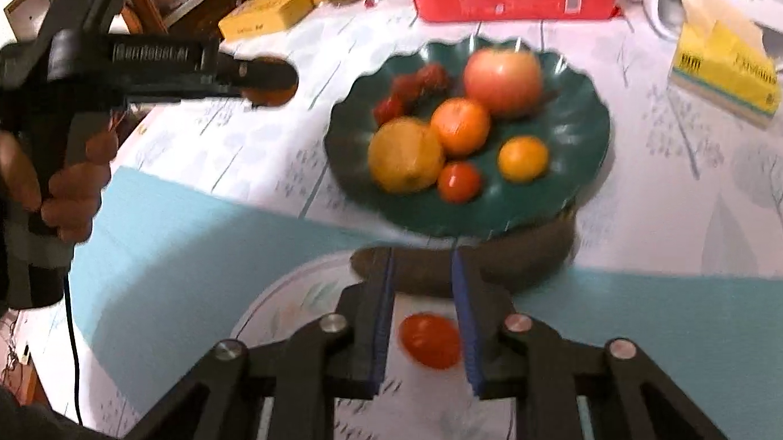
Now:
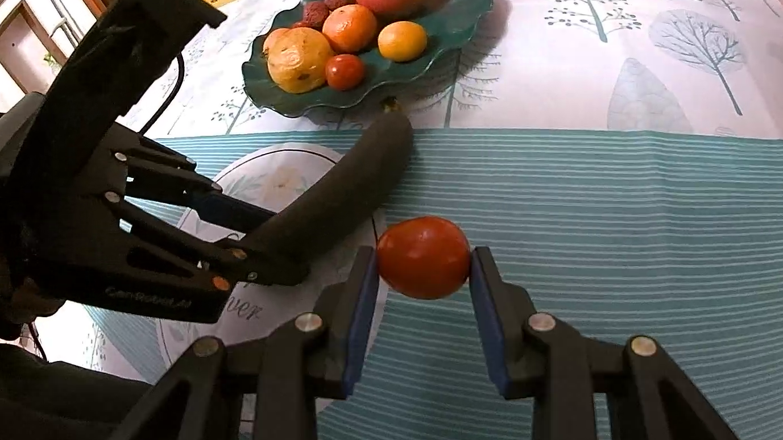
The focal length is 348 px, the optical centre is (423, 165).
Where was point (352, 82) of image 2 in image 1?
[466, 197]
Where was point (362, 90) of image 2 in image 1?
[476, 207]
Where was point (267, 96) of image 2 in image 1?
[363, 191]
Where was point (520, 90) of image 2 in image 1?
[633, 230]
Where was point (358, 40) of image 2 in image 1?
[472, 144]
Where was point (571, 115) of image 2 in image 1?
[675, 260]
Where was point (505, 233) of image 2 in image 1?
hidden
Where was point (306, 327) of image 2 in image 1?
on the gripper
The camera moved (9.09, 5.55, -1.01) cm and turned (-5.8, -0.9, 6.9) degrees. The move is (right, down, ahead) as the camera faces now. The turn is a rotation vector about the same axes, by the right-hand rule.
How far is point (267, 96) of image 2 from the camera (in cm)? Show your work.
Match in image 1: (363, 191)
Lens distortion: too large to triangulate
Depth by eye ≈ 26.4 cm
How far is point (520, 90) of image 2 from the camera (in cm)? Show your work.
Match in image 1: (633, 230)
Lens distortion: too large to triangulate
Depth by eye ≈ 22.0 cm
